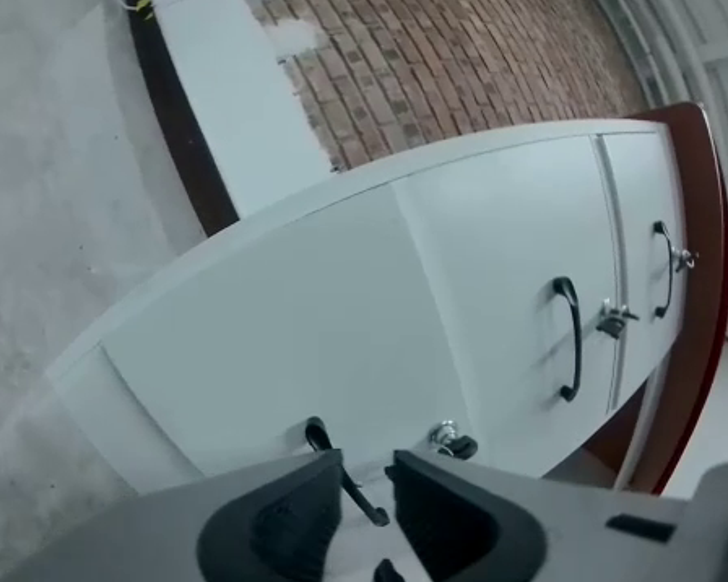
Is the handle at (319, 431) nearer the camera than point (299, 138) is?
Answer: yes
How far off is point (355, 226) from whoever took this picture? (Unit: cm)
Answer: 12.0 centimeters
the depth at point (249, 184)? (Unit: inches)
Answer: 22.2 inches
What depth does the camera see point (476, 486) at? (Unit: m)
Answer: 0.055 meters
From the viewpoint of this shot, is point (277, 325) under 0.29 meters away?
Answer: yes
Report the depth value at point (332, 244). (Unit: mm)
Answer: 120 millimeters
